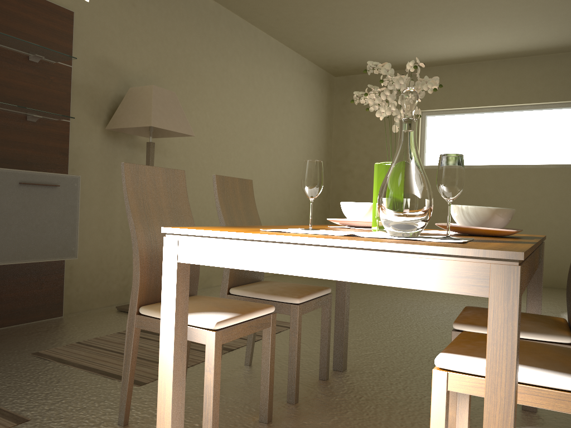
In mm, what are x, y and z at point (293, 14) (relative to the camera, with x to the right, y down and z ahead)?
(88, -2178, 5388)

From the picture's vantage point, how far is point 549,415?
2177 mm

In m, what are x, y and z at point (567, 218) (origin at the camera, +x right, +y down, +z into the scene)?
(3.55, 0.06, 6.23)

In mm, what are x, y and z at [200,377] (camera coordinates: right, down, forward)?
(-427, 821, 2481)

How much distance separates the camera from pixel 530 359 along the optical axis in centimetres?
132

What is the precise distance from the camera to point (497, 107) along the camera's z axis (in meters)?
6.74

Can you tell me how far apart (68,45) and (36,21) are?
27cm

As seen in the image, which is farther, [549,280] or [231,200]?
[549,280]

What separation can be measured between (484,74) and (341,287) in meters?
5.26

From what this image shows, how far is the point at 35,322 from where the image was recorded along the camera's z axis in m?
3.47

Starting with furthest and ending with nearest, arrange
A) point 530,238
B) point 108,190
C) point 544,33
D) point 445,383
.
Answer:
point 544,33, point 108,190, point 530,238, point 445,383

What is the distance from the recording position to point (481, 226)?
180 centimetres

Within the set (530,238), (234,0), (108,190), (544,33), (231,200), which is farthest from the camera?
(544,33)

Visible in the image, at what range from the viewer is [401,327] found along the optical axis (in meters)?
3.77

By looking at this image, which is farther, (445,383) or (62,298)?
(62,298)

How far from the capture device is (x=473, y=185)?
6.79 m

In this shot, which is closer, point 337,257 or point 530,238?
point 337,257

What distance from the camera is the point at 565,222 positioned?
6.24m

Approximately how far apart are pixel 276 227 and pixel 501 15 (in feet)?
15.1

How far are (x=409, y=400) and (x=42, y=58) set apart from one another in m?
3.17

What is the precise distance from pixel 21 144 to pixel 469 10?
441 cm

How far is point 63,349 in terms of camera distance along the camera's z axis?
2.85m

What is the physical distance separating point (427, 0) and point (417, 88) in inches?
147
